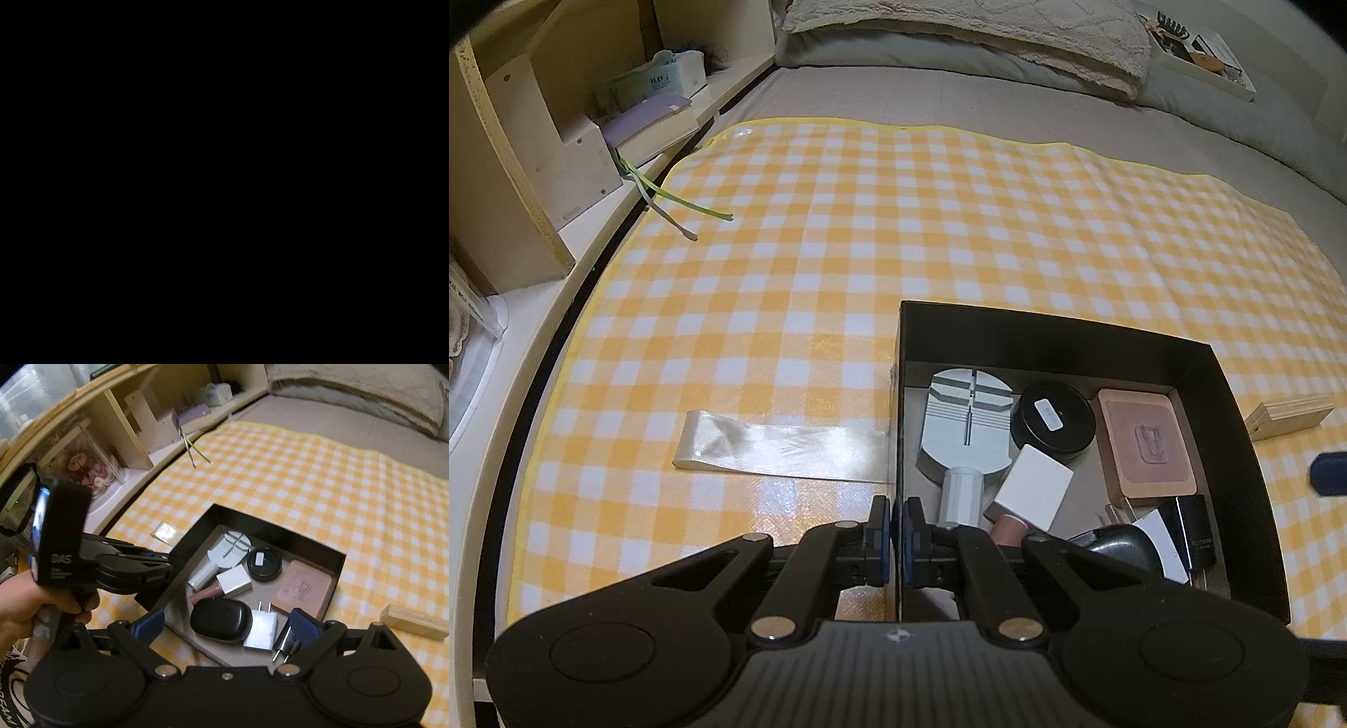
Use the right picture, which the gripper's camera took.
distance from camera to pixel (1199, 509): 19.6 centimetres
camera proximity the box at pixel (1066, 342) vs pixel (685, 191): the box at pixel (1066, 342)
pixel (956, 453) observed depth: 20.9 centimetres
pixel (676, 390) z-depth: 23.6 centimetres
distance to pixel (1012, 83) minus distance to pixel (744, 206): 27.0 centimetres
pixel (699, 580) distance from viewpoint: 7.6 centimetres
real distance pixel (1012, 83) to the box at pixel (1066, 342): 72.5 centimetres
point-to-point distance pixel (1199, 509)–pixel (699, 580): 25.5 centimetres
